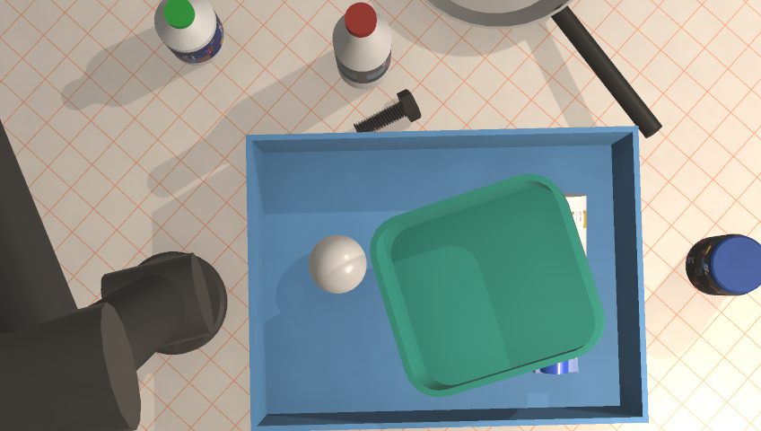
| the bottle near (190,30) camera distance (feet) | 4.2 |
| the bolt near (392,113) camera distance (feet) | 4.4 |
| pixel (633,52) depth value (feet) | 4.5 |
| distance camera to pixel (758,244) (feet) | 4.2 |
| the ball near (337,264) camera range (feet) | 4.3 |
